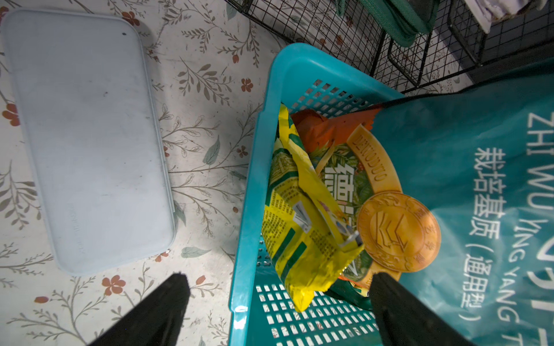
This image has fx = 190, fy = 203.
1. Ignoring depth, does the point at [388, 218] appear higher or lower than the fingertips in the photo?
Higher.
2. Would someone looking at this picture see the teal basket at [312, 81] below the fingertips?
No.
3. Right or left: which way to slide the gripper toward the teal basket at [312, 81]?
Right.
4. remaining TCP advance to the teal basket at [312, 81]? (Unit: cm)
About 13.8 cm.
